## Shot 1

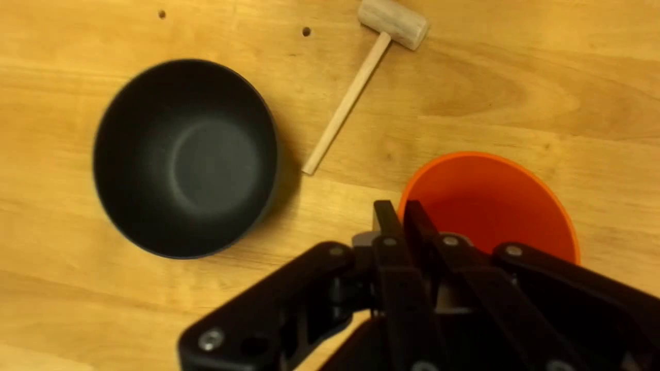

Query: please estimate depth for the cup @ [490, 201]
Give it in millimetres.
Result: 192
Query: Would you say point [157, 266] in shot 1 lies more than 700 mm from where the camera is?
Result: no
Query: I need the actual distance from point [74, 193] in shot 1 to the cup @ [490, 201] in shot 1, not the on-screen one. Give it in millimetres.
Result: 417
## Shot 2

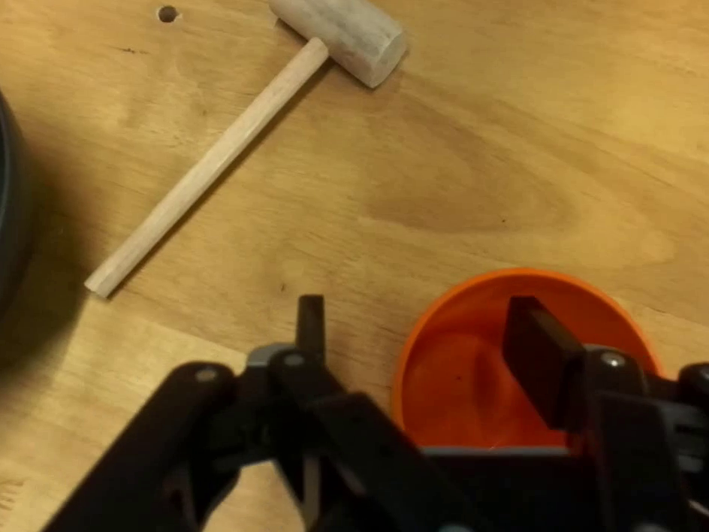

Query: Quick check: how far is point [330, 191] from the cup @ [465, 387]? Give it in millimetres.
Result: 106
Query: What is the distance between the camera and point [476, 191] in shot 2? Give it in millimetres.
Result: 262
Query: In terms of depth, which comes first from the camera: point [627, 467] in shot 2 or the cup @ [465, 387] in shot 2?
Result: point [627, 467] in shot 2
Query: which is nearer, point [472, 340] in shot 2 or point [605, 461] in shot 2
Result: point [605, 461] in shot 2
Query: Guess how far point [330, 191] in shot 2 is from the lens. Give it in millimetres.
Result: 257
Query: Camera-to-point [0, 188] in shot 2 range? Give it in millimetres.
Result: 236
